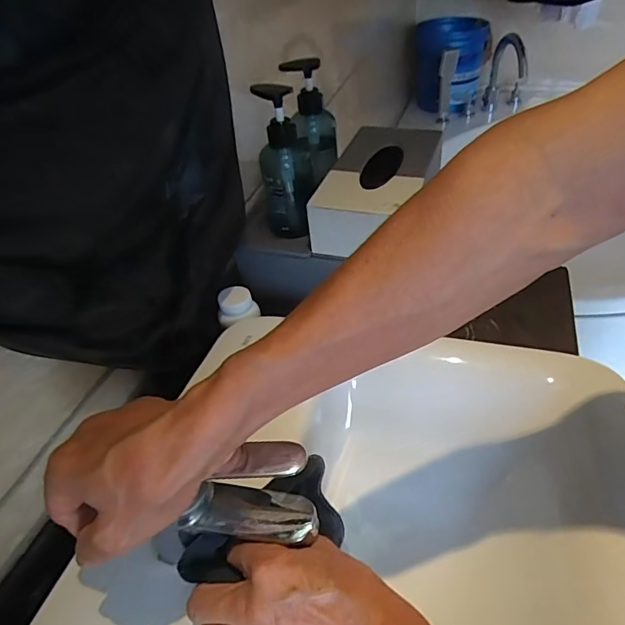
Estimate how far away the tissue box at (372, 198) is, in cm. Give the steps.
Opposite edges: (435, 129), (312, 252)
True span ≈ 22.7 cm
Apparent span = √((435 - 312)² + (252 - 129)²) = 174 px
Focal length ≈ 460 px
Distance from the camera = focal length × true span / apparent span = 460 × 22.7 / 174 = 60.0 cm
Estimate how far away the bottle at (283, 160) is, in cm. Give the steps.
Opposite edges: (274, 83), (295, 238)
True span ≈ 19.3 cm
Apparent span = √((295 - 274)² + (238 - 83)²) = 156 px
Distance from the camera = focal length × true span / apparent span = 460 × 19.3 / 156 = 56.9 cm
